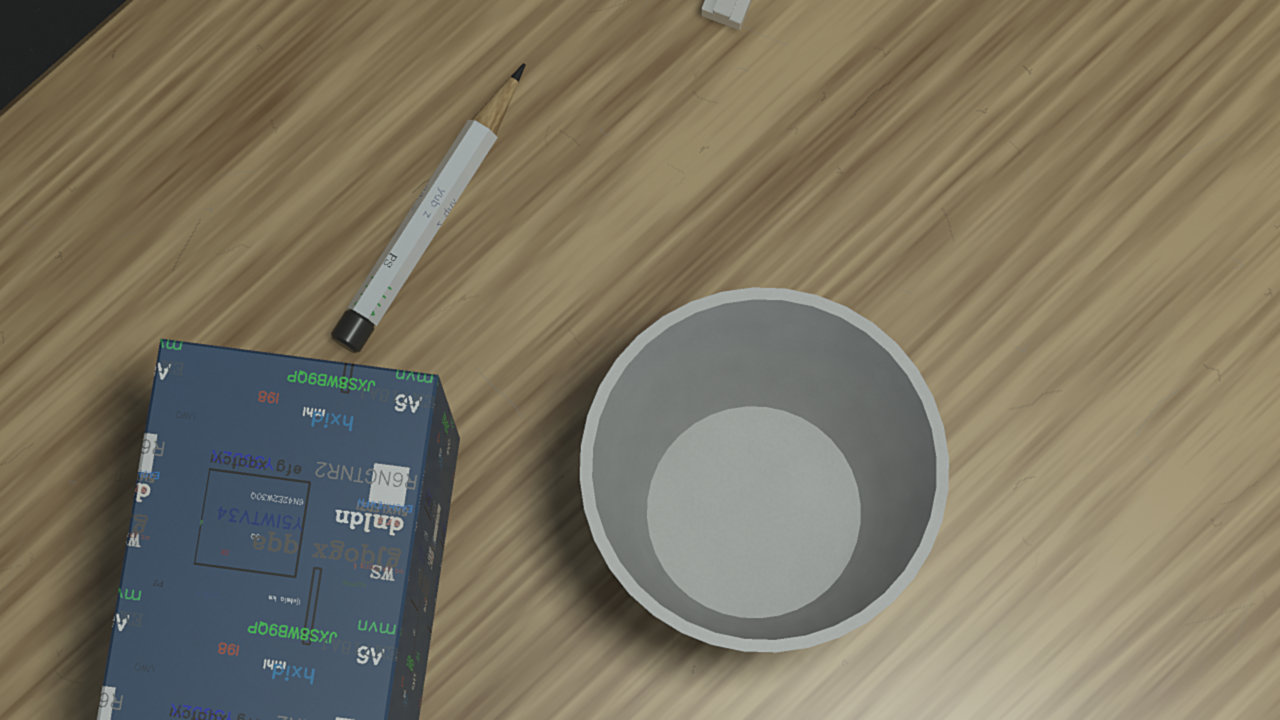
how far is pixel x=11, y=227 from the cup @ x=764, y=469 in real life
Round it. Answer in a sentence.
As the crow flies, the cup @ x=764, y=469 to pixel x=11, y=227 is 9 in.
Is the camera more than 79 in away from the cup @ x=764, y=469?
No.
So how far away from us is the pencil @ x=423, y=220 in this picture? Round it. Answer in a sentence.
From the viewpoint of this photo, the pencil @ x=423, y=220 is 34 in away.
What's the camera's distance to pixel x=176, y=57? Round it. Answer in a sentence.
By my estimate, pixel x=176, y=57 is 34 in from the camera.
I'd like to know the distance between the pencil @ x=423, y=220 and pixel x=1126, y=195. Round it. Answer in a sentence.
A string stretched from the pencil @ x=423, y=220 to pixel x=1126, y=195 would measure 8 in.
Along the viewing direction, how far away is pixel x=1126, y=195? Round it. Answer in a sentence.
From where the picture was taken, pixel x=1126, y=195 is about 34 in away.
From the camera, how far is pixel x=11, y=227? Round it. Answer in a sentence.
The distance from the camera to pixel x=11, y=227 is 34 in.
